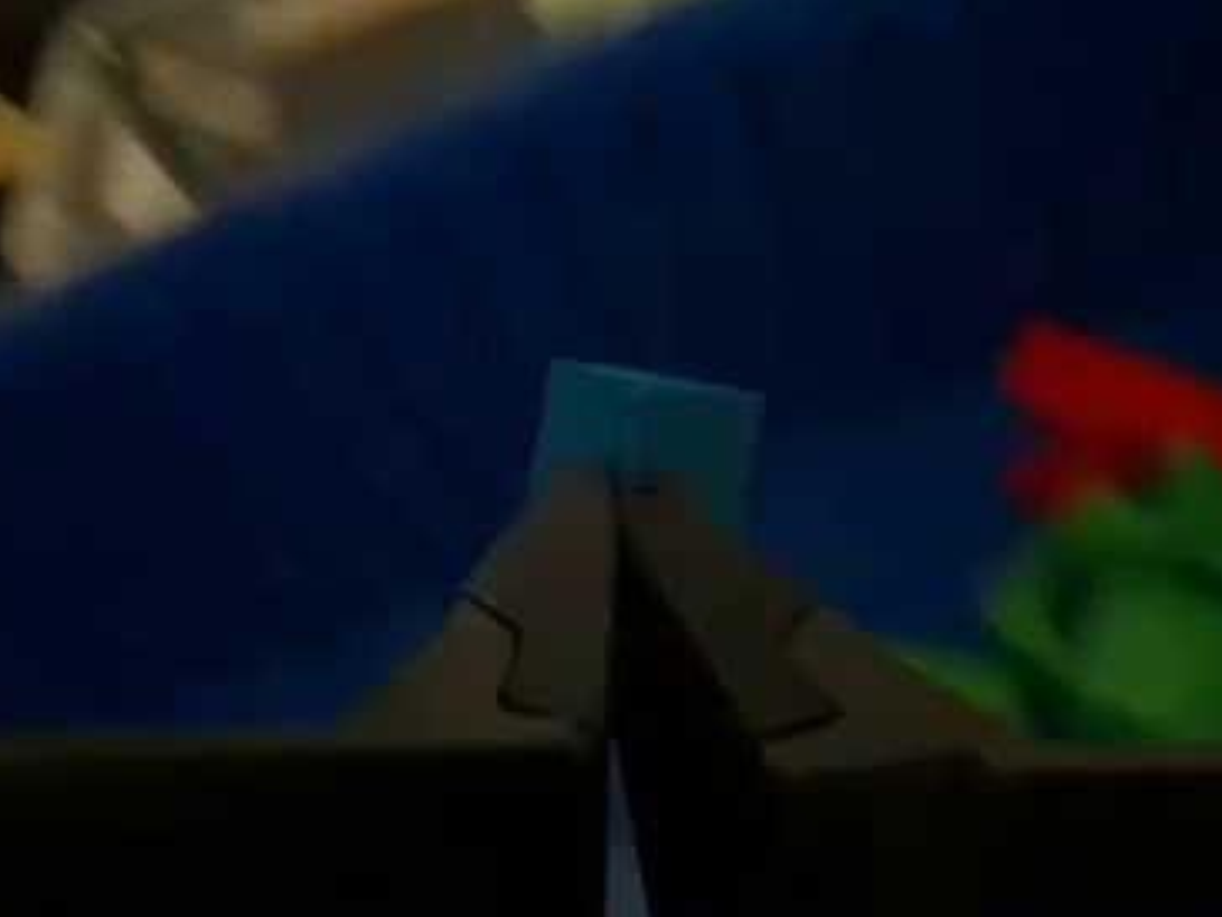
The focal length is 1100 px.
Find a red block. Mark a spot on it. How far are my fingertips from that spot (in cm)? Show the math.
Where the fingertips would meet: pixel (615, 511), depth ≈ 10.9 cm
Red block: pixel (1106, 394), depth ≈ 37.3 cm
Forward = object depth − fingertip depth = 37.3 − 10.9 = 26.4 cm
Right of the fingertips ≈ 19.4 cm
Down from the fingertips ≈ 0.5 cm
Straight-line distance = √(forward² + right² + down²) = √(26.4² + 19.4² + 0.5²) = 32.8 cm
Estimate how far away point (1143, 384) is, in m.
0.37
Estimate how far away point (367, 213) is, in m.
0.30
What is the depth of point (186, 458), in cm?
34.3
